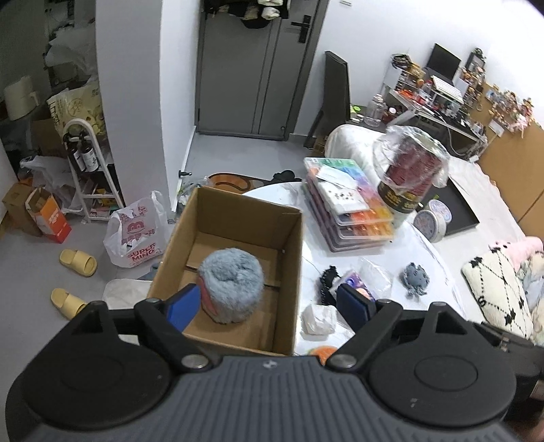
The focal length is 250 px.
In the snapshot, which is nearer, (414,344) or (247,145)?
(414,344)

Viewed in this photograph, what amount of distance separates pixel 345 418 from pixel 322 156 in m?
1.80

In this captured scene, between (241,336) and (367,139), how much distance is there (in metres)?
1.31

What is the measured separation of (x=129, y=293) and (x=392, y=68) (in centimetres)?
219.4

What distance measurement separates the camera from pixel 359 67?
1516 millimetres

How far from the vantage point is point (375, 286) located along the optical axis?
0.37 metres

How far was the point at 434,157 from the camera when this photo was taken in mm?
368

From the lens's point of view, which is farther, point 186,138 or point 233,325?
point 186,138

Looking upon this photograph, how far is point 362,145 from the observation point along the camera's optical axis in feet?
4.08

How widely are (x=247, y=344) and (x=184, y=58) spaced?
1.31 metres

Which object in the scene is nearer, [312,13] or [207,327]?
[207,327]

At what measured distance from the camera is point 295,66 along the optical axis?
59.86 inches

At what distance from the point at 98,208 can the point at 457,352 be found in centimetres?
150.0

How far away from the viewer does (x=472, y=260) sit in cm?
82.3

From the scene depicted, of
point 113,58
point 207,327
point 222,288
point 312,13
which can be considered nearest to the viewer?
point 222,288

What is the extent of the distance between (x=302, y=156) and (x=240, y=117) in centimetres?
57.3

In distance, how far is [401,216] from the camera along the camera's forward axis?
1.596 feet

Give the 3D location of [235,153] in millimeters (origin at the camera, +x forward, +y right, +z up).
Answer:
(1783, -242, 540)

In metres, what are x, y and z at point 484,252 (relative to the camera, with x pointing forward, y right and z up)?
(0.915, 1.073, -0.126)

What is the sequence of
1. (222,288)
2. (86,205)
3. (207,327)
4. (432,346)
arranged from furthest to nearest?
1. (86,205)
2. (207,327)
3. (222,288)
4. (432,346)

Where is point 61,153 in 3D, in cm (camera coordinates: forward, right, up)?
(100.5, -114.8, 40.8)

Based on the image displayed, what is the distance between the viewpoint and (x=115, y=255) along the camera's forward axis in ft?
2.92

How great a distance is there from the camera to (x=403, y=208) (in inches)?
18.43
